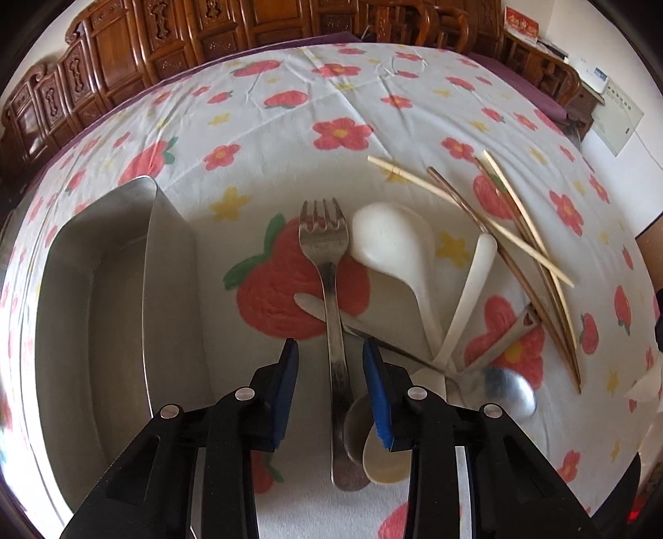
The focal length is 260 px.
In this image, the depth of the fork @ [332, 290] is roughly 135mm.
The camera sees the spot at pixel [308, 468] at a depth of 105mm.
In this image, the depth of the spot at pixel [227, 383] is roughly 122mm.
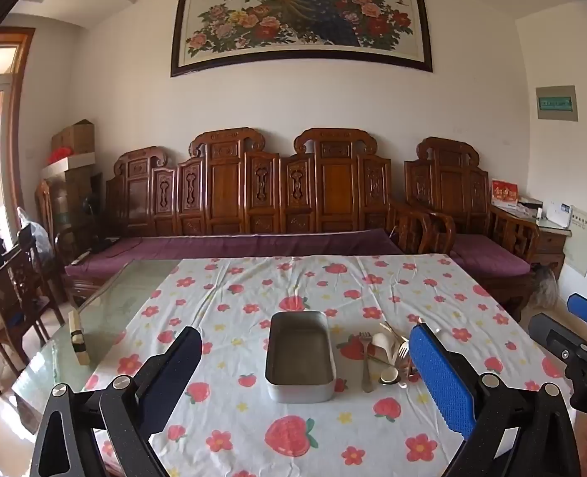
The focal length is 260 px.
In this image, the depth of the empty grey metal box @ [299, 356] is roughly 490mm.
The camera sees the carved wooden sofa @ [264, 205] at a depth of 1579mm.
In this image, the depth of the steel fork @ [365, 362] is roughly 463mm.
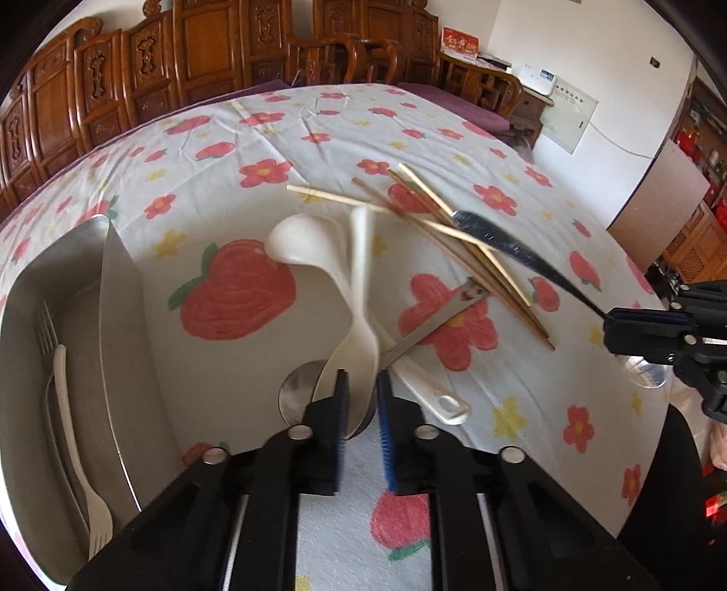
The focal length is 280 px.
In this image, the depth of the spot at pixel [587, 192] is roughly 1138mm.
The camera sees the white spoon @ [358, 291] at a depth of 159mm.
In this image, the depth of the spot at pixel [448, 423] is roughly 123mm.
